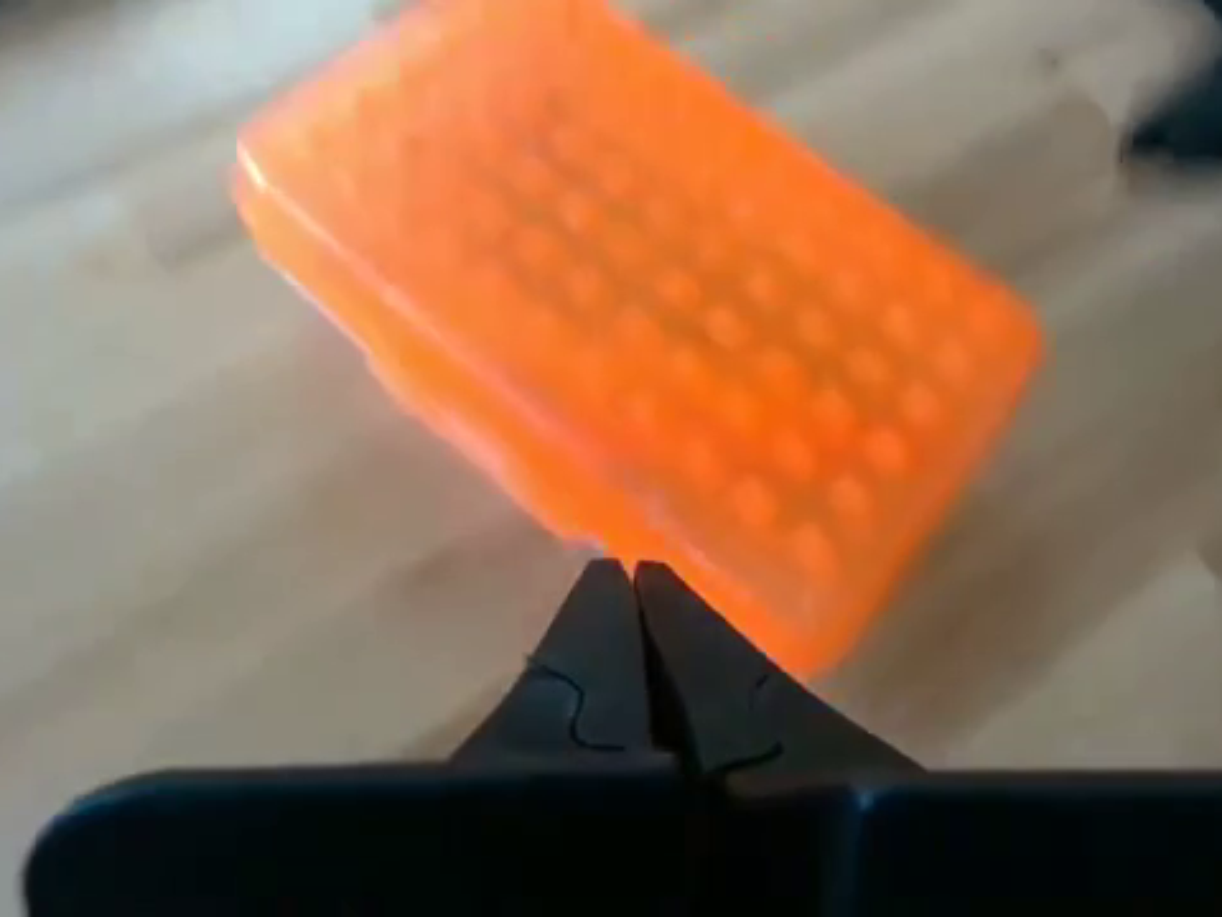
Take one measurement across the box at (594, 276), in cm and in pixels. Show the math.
Real size: about 20.5 cm
Endpoints: (316, 77), (937, 522)
Size in the image = sqrt((937 - 316)^2 + (522 - 77)^2) = 764 px
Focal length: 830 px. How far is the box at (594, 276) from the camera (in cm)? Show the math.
Distance from the camera = focal length * real size / size in the image = 830 * 20.5 / 764 = 22.3 cm
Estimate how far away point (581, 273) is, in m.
0.216
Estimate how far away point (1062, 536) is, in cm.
27.4
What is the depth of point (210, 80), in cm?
30.2
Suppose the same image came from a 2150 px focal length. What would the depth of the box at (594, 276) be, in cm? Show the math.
Distance from the camera = focal length * real size / size in the image = 2150 * 20.5 / 764 = 57.7 cm
